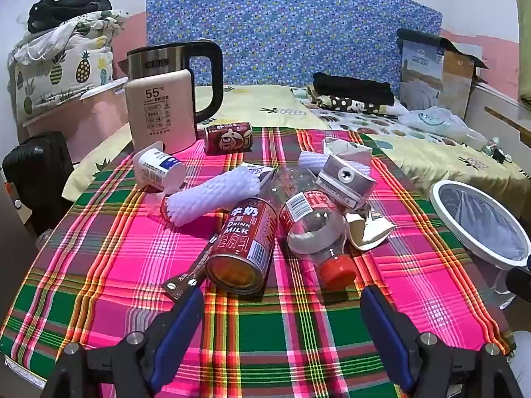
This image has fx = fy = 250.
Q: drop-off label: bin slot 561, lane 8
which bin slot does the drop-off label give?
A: slot 561
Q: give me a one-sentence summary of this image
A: Two dark grippers reach toward a cloth-covered table holding cans, a clear bottle, a paper cup, other packaging and a kettle, with a bed behind it.
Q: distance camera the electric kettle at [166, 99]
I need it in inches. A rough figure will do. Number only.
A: 14
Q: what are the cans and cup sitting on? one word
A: Table
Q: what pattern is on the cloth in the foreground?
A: multicolored plaid
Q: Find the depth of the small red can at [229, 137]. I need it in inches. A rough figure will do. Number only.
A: 16
